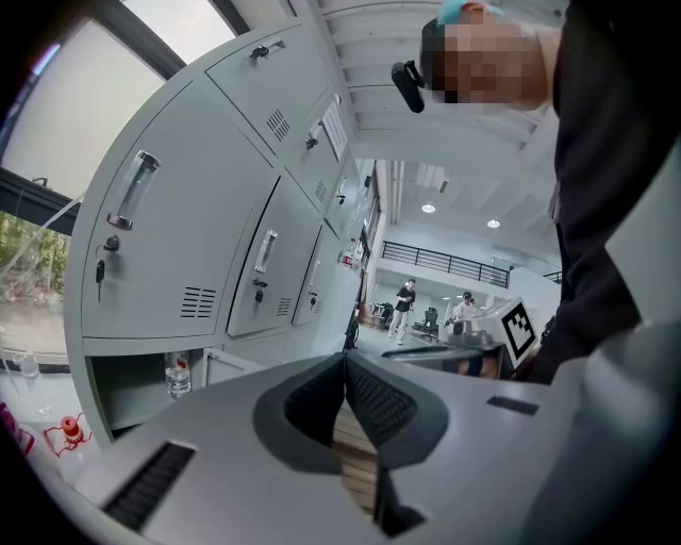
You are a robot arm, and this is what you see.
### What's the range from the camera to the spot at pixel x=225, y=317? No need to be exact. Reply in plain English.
The camera is 12 inches from the spot at pixel x=225, y=317.

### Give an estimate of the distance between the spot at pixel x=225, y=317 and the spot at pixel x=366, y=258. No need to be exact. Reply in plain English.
Estimated: 188 inches.

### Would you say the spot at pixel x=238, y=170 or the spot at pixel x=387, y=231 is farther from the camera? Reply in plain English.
The spot at pixel x=387, y=231 is further away.

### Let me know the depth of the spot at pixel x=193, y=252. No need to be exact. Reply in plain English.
It's about 9 inches away.

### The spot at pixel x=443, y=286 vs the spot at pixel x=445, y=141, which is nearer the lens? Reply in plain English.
I'd say the spot at pixel x=445, y=141.

